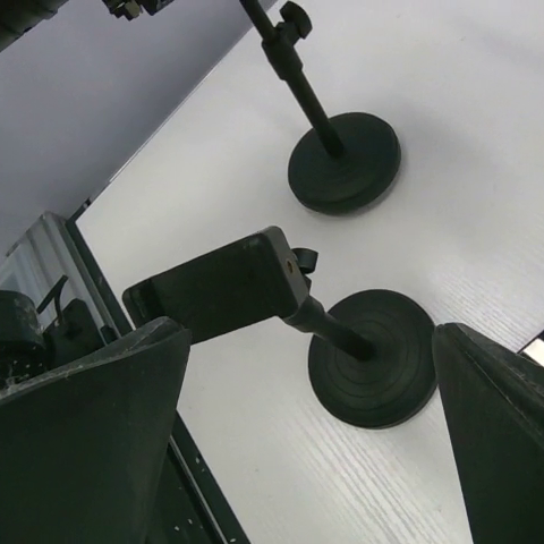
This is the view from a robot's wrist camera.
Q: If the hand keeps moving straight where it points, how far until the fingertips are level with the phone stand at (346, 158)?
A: 11.9 in
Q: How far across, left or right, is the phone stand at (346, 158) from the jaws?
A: 1.2 in to the right
